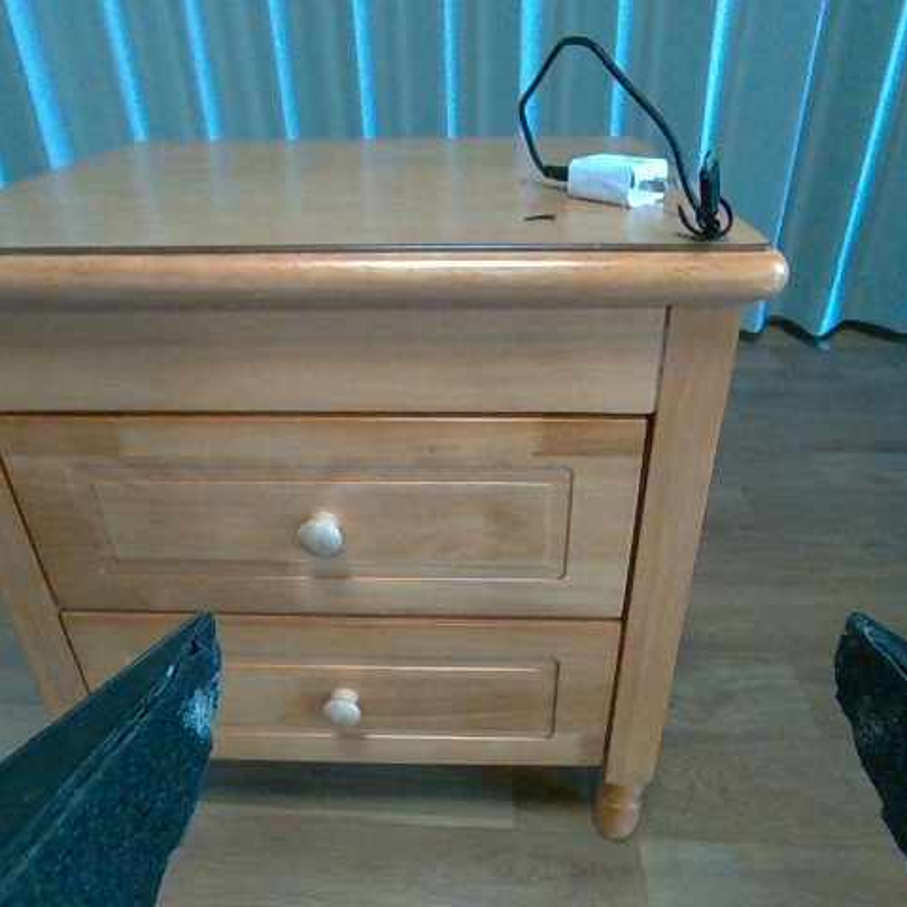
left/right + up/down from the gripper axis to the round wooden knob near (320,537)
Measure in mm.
It's 86 millimetres to the left and 188 millimetres down in the gripper's frame.
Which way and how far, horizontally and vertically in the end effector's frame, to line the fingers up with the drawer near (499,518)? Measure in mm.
In gripper coordinates, pointing the fingers straight at the drawer near (499,518) calls for a shift of 19 millimetres to the right and 183 millimetres down.
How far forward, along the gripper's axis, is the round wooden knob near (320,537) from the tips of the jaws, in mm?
Around 282 millimetres forward.
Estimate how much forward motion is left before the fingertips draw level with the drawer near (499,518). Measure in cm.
That'd be 29.5 centimetres.
